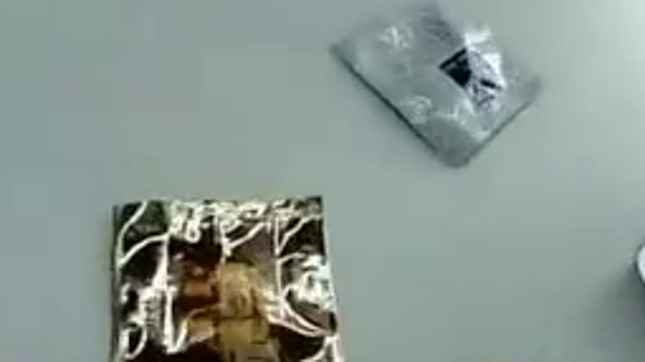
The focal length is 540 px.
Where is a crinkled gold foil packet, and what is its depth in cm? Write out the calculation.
Position in the image: (223, 284)
Endpoints: (116, 310), (336, 307)
Size in pixels = sqrt((336 - 116)**2 + (310 - 307)**2) = 220 px
Physical size ~ 6.2 cm
Distance = focal length * physical size / size in pixels = 540 * 6.2 / 220 = 15.2 cm
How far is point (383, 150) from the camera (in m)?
0.172
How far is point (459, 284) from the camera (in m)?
0.149
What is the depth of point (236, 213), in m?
0.157
